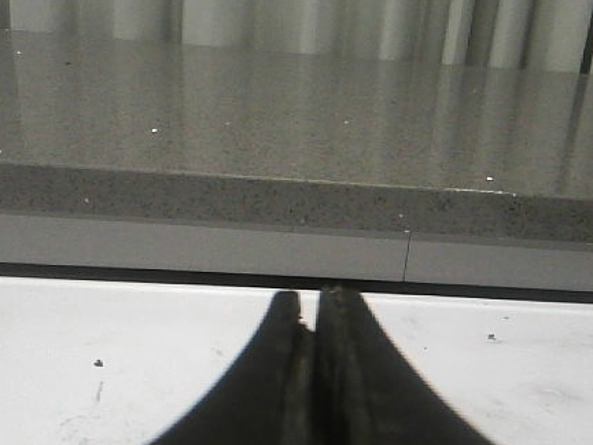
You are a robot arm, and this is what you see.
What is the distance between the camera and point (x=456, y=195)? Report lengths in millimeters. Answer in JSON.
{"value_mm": 526}
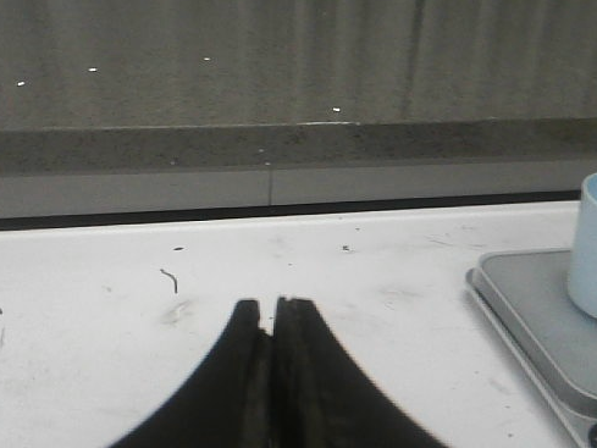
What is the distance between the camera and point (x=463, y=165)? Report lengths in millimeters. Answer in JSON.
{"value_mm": 590}
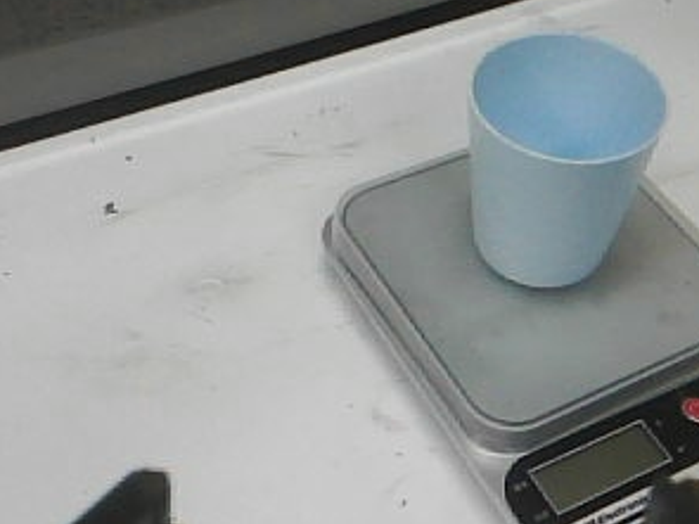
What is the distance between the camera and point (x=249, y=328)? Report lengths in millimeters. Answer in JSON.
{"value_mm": 510}
